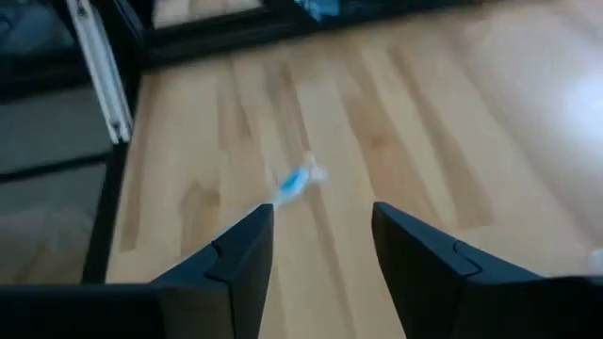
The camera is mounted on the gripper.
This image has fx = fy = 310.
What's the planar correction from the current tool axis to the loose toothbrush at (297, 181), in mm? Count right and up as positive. -13, -53
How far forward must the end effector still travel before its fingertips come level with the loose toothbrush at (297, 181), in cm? 15.6
